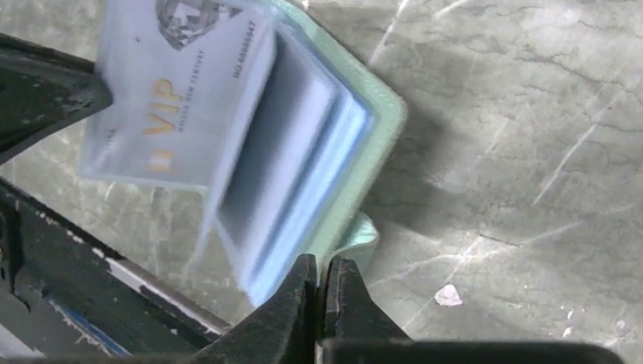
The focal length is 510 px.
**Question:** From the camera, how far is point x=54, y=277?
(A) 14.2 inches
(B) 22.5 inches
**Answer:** (A)

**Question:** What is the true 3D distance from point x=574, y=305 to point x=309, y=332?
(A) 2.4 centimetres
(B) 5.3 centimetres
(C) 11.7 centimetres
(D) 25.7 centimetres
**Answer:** (C)

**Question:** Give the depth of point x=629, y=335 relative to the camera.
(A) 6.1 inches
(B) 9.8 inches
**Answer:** (A)

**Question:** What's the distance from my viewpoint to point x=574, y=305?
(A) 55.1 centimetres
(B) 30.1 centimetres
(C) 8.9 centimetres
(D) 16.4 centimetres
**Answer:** (D)

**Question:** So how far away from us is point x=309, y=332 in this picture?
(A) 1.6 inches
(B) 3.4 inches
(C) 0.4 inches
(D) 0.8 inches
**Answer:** (B)

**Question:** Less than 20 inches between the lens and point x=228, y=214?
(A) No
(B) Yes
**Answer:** (B)

